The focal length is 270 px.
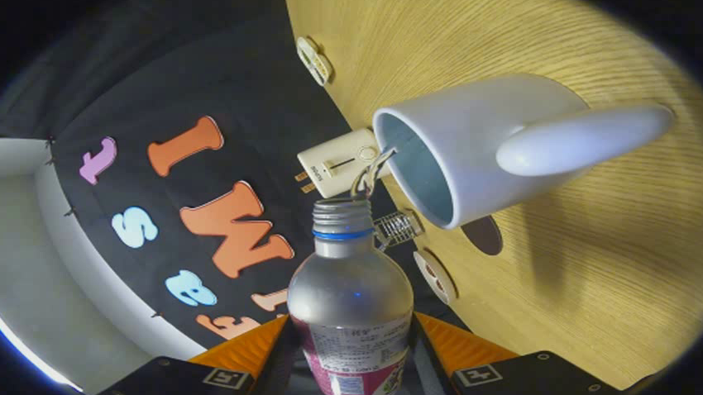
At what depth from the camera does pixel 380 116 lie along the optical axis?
111 millimetres

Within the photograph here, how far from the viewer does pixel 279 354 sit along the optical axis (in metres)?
0.10

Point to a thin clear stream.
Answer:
(373, 173)

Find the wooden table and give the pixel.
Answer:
(594, 271)

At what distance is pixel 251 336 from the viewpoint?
103mm

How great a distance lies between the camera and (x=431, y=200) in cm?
12.3

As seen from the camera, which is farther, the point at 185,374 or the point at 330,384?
the point at 330,384

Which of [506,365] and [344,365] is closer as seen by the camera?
[506,365]

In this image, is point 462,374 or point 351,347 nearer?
point 462,374

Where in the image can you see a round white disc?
[435,276]

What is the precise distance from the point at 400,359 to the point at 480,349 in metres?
0.05

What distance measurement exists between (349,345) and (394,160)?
105 millimetres

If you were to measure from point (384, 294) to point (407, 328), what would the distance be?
31mm

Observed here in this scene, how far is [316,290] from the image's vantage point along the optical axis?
10.9cm

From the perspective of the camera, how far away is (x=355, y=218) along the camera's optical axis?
114mm

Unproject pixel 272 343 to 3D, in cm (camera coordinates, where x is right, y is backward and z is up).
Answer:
(-3.5, -9.9, -7.3)

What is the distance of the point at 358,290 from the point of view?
106mm

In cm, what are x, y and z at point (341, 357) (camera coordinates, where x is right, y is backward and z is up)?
(-0.4, -10.4, -8.4)

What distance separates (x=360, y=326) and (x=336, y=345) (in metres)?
0.02

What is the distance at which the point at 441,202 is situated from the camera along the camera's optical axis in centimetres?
11.7

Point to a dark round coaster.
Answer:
[485,235]

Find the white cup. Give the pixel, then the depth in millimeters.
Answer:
(469, 149), 79 millimeters

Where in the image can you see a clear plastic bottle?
(350, 303)
